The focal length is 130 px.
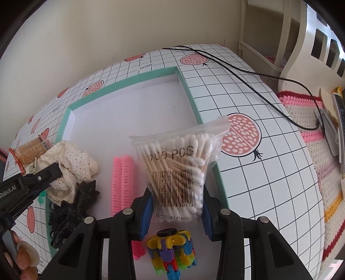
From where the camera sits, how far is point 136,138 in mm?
111

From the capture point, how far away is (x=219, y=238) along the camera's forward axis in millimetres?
63

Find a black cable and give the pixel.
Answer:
[234,67]

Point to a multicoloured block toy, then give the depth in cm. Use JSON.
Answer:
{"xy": [171, 253], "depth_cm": 7.2}

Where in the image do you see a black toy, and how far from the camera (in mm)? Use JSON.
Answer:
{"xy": [72, 215], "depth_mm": 98}

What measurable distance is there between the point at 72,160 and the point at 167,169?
0.359ft

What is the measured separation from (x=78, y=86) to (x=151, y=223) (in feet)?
1.396

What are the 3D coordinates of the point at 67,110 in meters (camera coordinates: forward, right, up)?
(0.187, -0.210, 0.081)

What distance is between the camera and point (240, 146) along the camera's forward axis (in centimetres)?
14.3

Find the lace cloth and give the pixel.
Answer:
(71, 165)

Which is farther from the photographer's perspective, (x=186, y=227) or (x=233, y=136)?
(x=233, y=136)

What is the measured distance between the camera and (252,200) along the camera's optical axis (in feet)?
0.376

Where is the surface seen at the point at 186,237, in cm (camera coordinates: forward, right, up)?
(8.4, 0.9, -6.3)

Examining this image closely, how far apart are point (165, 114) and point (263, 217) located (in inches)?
6.26

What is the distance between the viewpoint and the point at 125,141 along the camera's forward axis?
0.539 ft

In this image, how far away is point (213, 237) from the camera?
0.205 ft

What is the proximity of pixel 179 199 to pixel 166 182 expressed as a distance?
0.015m

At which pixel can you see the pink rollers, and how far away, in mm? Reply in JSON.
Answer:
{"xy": [121, 184], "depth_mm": 117}

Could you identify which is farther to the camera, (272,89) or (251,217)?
(272,89)

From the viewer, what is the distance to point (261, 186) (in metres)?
0.119

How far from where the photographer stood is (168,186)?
0.095 metres
